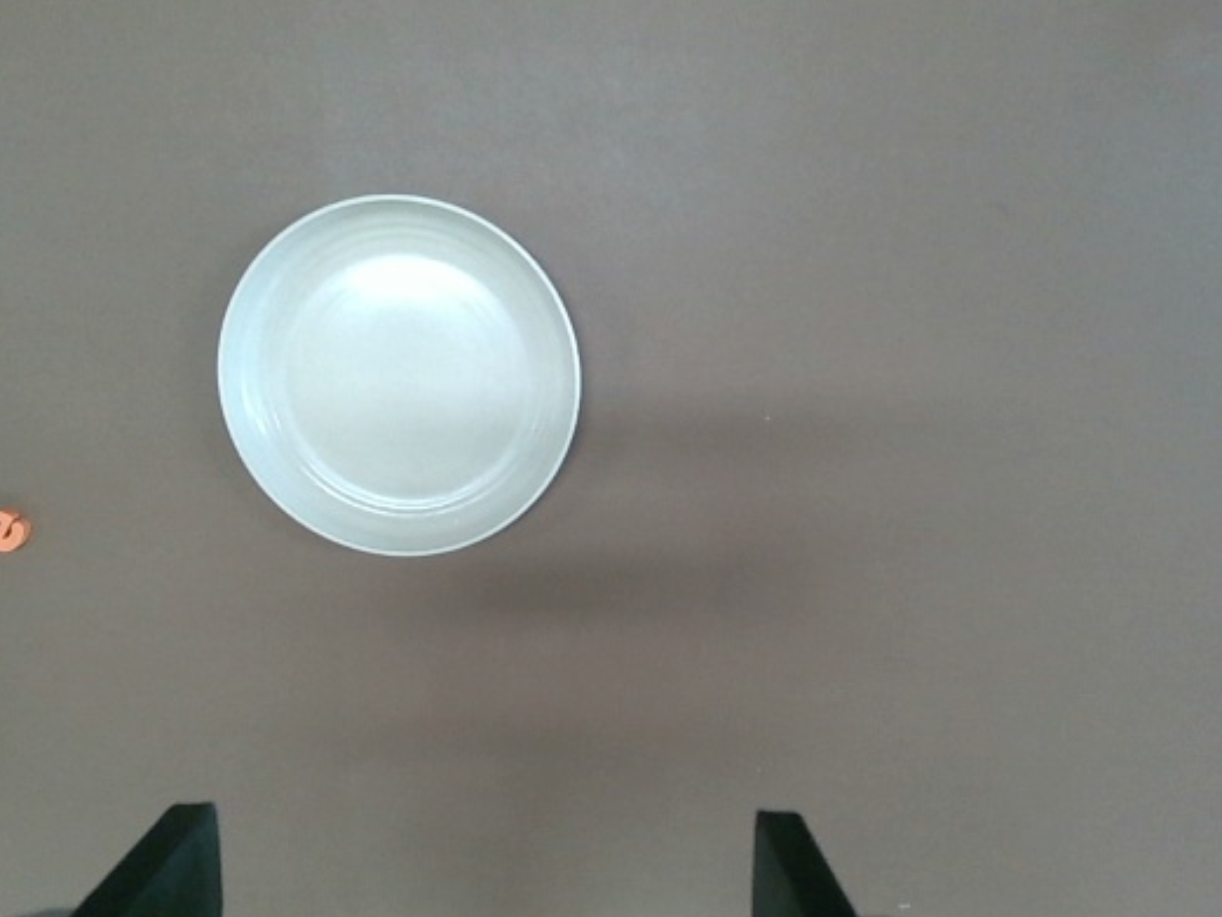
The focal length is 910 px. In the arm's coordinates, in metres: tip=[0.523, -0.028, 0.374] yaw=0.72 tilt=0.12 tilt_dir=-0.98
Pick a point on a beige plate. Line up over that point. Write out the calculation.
Beige plate: at (399, 376)
Where the gripper would land: (538, 457)
Error right in the image ≈ -0.079 m
Error up in the image ≈ 0.045 m
Image right, in the arm's axes = (cos(yaw), sin(yaw)) = (cos(0.72), sin(0.72)) = (0.752, 0.659)
Image up, in the arm's axes = (-sin(yaw), cos(yaw)) = (-0.659, 0.752)
Move = error right × image right + error up × image up = -0.079 × (0.752, 0.659) + 0.045 × (-0.659, 0.752) = (-0.089, -0.018) m
New position = tip + move = (0.523, -0.028) + (-0.089, -0.018) = (0.434, -0.046) m
Length of the move = √((-0.089)² + (-0.018)²) = 0.091 m
Lined up already (within 0.02 m)? 0.091 ≥ 0.02, so no
